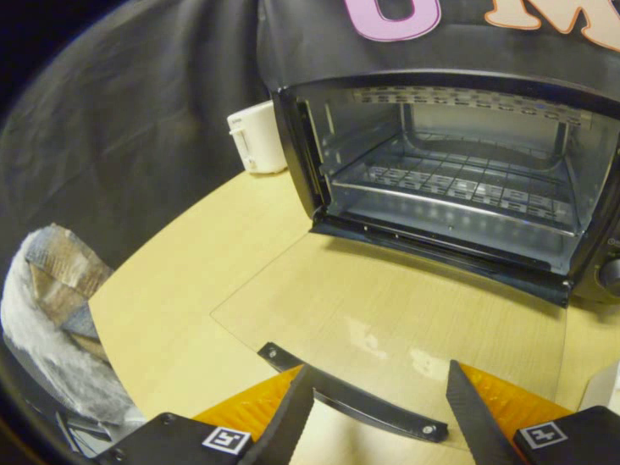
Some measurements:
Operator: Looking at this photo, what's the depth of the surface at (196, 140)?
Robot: approximately 70.5 cm
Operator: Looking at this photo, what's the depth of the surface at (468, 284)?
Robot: approximately 21.7 cm
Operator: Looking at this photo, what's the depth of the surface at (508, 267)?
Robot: approximately 18.5 cm
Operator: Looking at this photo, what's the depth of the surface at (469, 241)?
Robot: approximately 21.5 cm
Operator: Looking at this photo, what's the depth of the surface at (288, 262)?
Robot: approximately 32.1 cm
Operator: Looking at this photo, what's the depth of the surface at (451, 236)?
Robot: approximately 22.7 cm
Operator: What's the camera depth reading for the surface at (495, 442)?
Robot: approximately 4.8 cm
